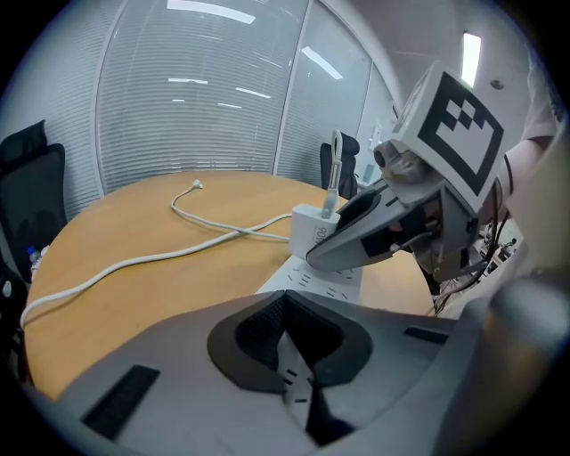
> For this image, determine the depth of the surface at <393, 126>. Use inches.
75.4 in.
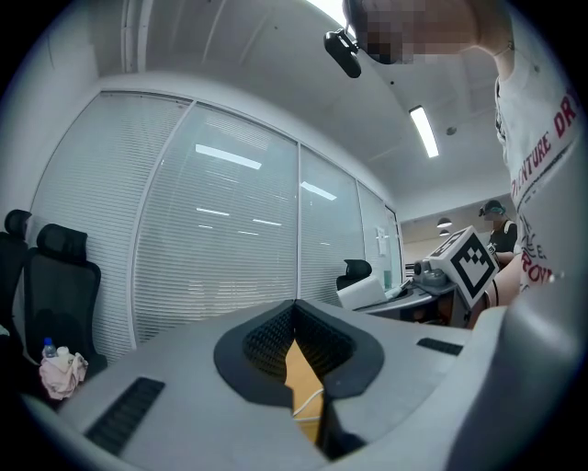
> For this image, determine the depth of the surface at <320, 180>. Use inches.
56.7 in.
